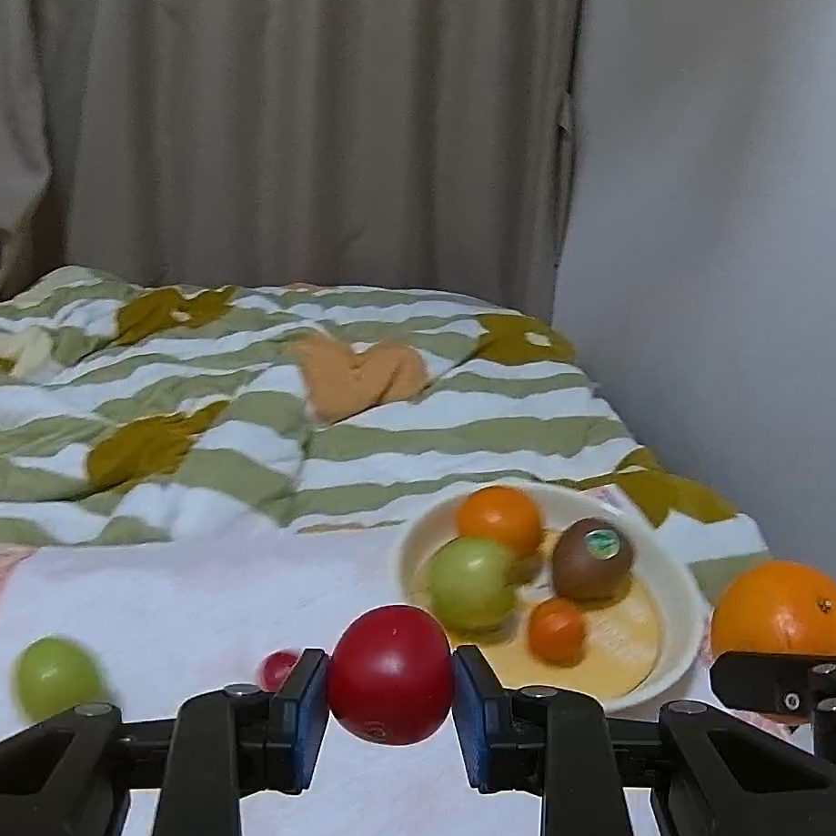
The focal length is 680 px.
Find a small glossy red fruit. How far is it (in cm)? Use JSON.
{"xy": [390, 675], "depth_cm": 13.9}
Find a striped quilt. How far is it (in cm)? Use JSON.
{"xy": [86, 408], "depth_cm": 92.2}
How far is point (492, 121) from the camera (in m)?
1.32
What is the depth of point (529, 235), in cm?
143.1
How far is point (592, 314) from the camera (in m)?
1.33
